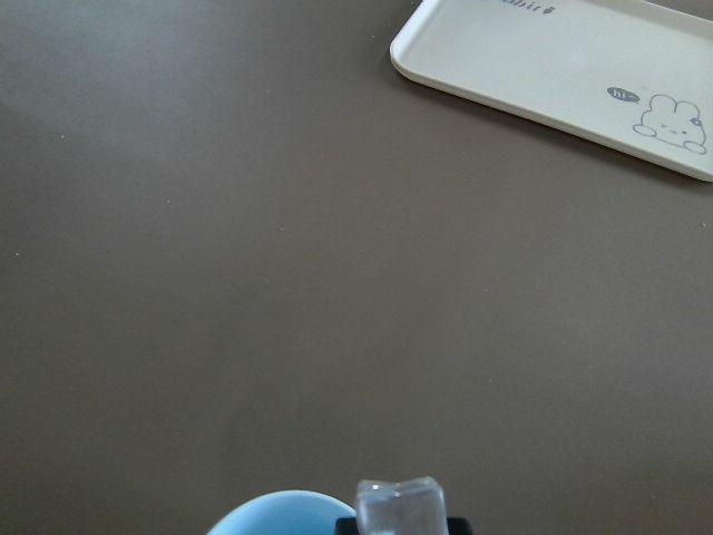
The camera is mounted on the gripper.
Question: What is the distance between the spot at pixel [37, 105] and the spot at pixel [506, 27], measured point to point, in centimetres? Roughly is fine. Reply in plain English.
Answer: Somewhere around 42 centimeters.

Question: Less than 10 centimeters from the camera: is that where the spot at pixel [504, 425] is?
Answer: No

Question: How far from the spot at pixel [338, 439] is the spot at pixel [90, 201], in centimetres? Roughly is fine. Reply in plain English.
Answer: Approximately 24 centimeters.

Question: Note to self: check how much farther the spot at pixel [257, 48] is from the camera than the spot at pixel [252, 194]. Give it in centimetres. Roughly is fine. Reply in plain English.
Answer: Looks like 9 centimeters.

Question: Say which is more distant from the camera: the spot at pixel [506, 27] or the spot at pixel [37, 105]. Reply in plain English.
Answer: Farther: the spot at pixel [506, 27]

Question: farther from camera: the spot at pixel [338, 439] or the spot at pixel [90, 201]? Reply in plain English.
Answer: I'd go with the spot at pixel [90, 201].

Question: What's the spatial distance between the spot at pixel [252, 194] and the spot at pixel [257, 48], in centimetres? Roughly is fine. Reply in plain English.
Answer: They're about 17 centimeters apart.

